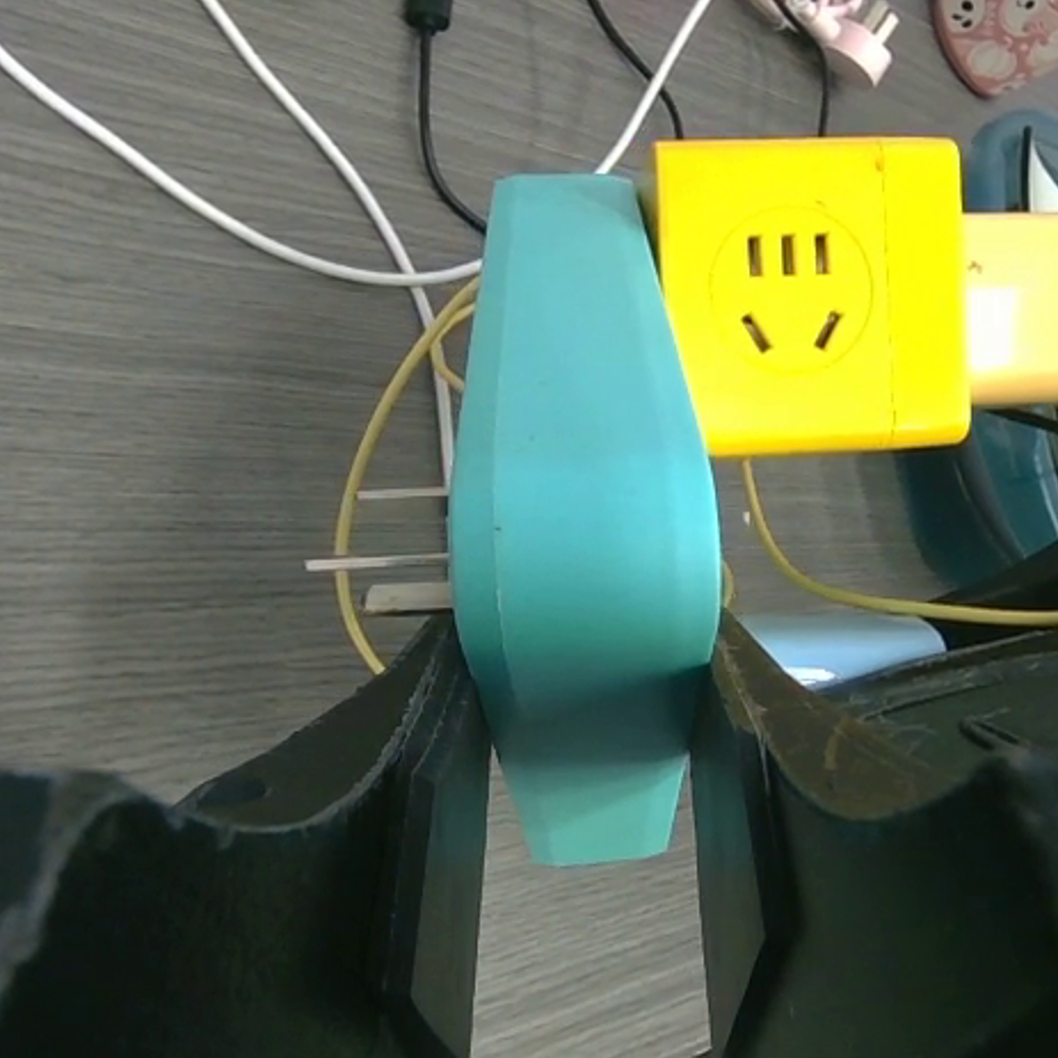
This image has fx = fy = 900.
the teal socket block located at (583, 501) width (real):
32 mm
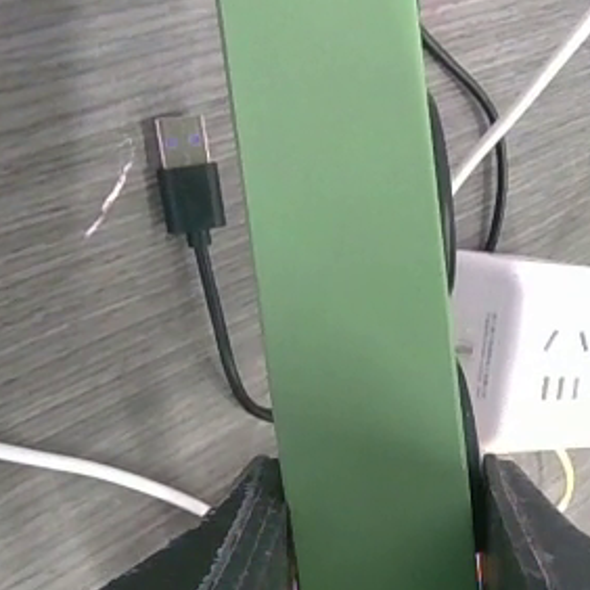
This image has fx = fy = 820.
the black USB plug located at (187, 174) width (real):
16 mm
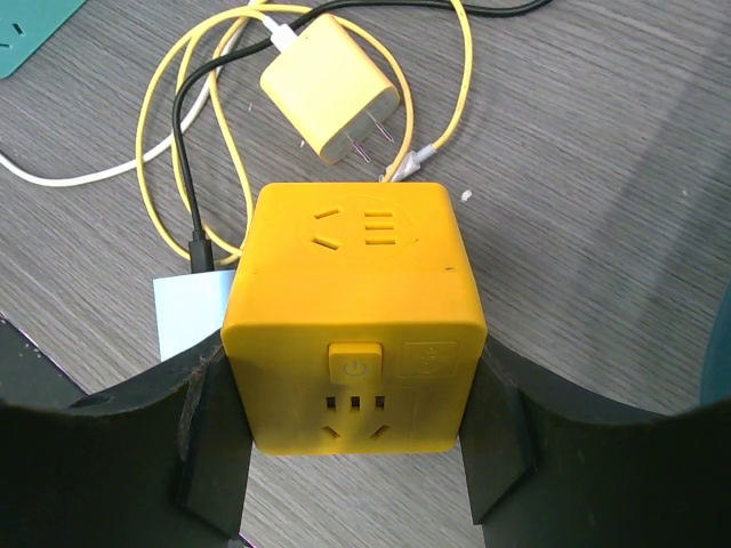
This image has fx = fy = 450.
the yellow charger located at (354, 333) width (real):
58 mm
